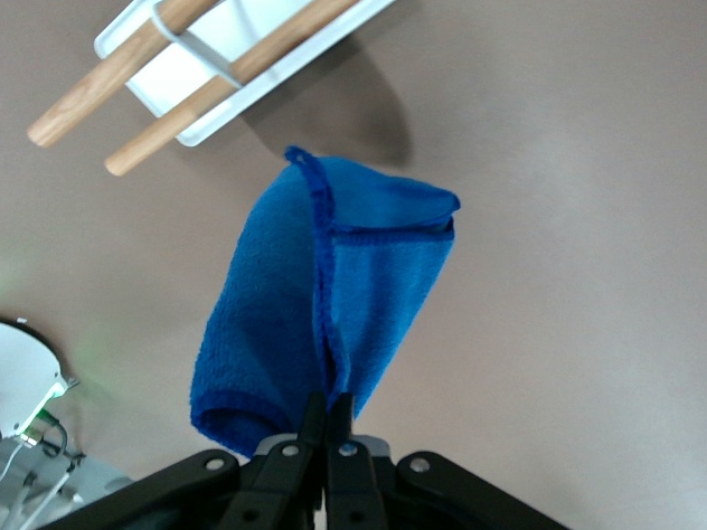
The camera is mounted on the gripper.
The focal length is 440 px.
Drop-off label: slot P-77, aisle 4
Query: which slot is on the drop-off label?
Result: P-77
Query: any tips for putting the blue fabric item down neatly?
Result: lower it slowly, then release
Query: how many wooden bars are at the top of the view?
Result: There are two wooden bars.
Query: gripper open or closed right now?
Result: closed, or very nearly
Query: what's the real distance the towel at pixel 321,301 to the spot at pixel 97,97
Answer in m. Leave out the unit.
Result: 0.184
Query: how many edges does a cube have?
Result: 12
